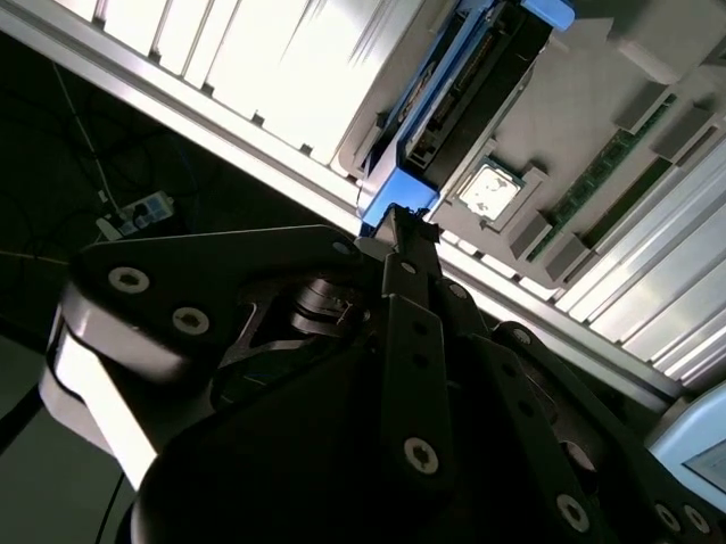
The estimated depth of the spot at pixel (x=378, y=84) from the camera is 30 centimetres.
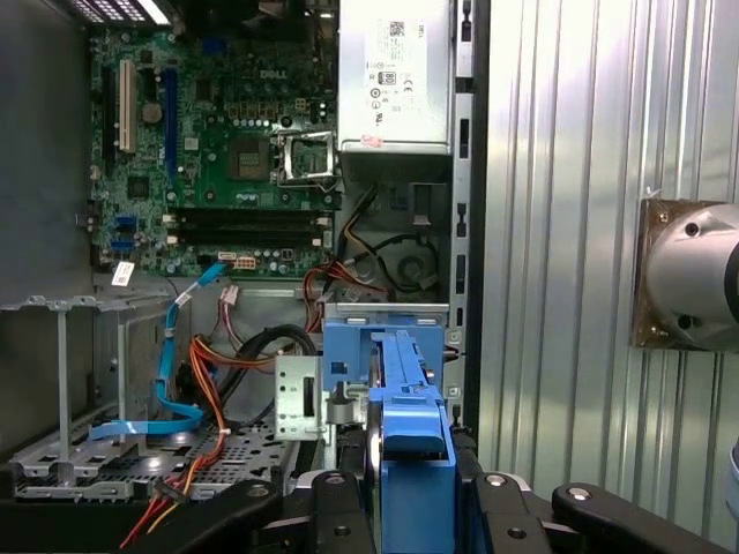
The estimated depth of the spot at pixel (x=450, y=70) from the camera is 31 centimetres.
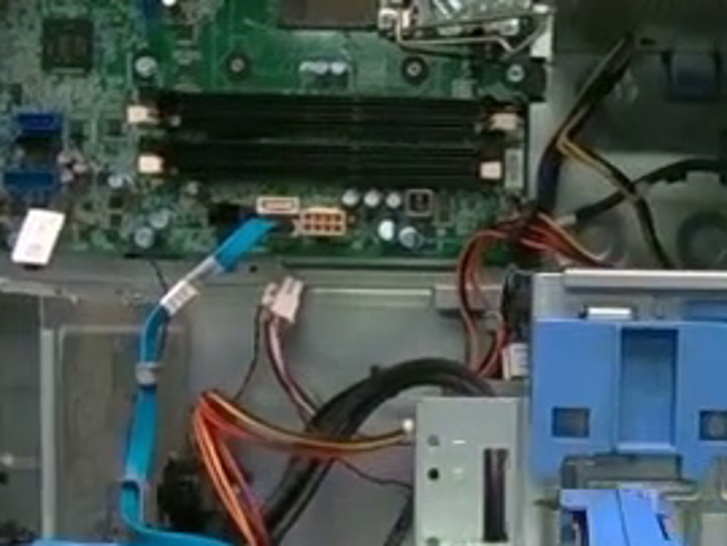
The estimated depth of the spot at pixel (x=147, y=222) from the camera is 48 centimetres.
